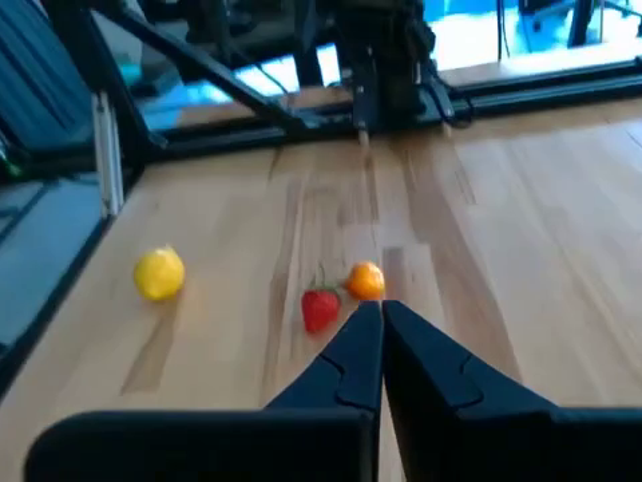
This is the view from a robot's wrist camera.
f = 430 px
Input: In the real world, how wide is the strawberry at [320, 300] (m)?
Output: 0.029 metres.
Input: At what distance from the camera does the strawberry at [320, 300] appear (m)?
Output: 0.340 metres.
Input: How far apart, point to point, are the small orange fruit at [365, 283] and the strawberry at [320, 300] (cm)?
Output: 4.0 centimetres.
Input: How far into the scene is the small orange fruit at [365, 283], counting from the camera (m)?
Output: 0.353 metres.
